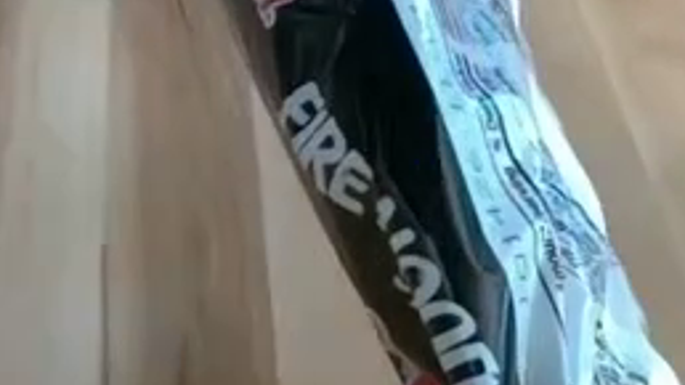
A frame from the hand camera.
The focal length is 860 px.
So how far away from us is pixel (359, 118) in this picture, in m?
Depth: 0.104 m.
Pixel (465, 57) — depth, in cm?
I'd estimate 11.2 cm.
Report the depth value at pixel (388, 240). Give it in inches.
About 3.9 in.
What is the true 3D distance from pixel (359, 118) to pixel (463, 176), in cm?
Estimated: 1.4 cm.
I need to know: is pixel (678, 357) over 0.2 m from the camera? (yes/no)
Yes
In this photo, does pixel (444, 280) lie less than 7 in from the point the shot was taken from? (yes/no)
Yes
